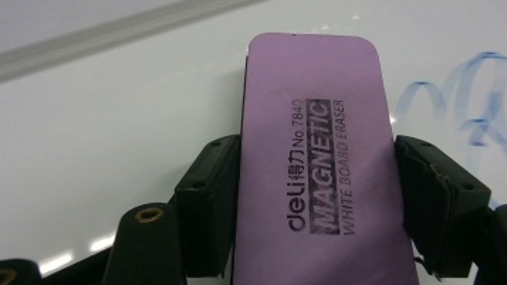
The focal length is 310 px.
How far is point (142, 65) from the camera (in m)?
0.148
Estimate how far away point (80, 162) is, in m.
0.125
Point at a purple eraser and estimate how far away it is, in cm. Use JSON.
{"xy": [324, 267], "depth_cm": 7.8}
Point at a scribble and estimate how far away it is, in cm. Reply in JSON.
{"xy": [490, 125], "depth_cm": 14.1}
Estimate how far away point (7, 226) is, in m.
0.113
